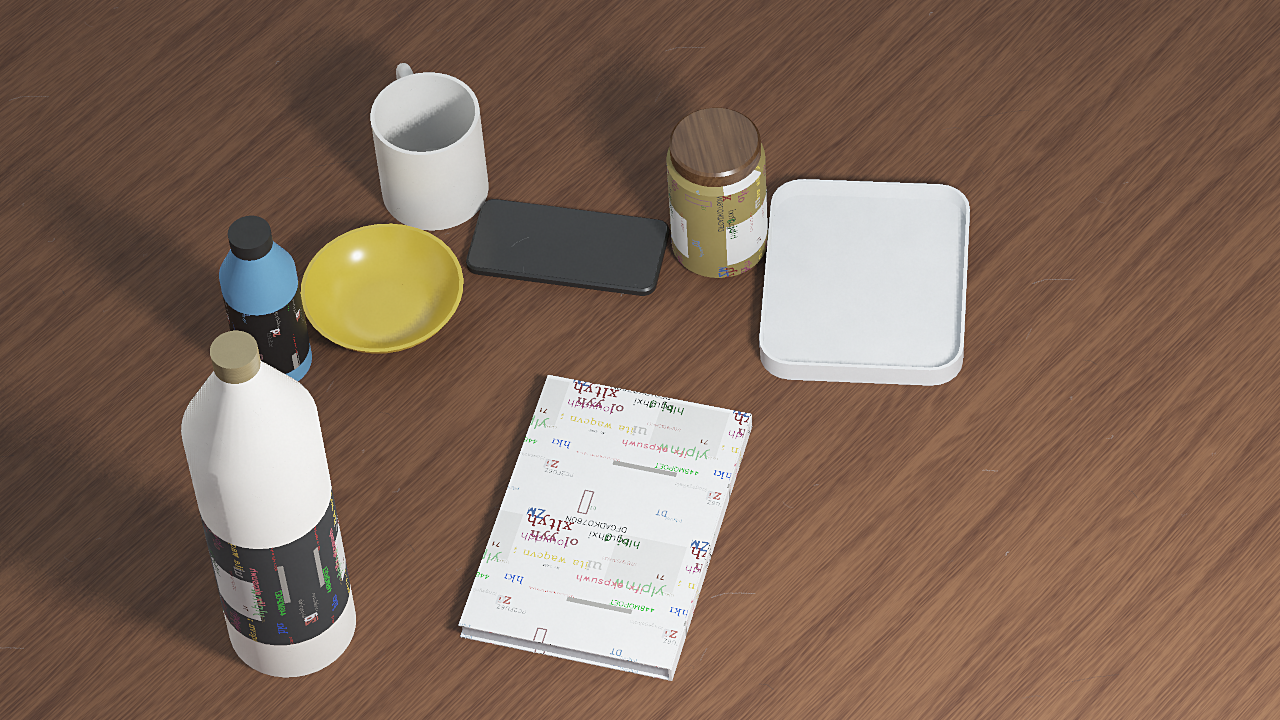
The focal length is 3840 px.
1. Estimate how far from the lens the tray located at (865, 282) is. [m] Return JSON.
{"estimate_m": 2.80}
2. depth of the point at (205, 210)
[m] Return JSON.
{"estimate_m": 2.87}
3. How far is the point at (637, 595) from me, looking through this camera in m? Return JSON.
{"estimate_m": 2.63}
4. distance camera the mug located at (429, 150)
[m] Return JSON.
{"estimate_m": 2.89}
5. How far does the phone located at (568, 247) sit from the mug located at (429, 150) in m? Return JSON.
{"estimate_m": 0.15}
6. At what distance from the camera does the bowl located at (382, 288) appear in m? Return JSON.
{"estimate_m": 2.81}
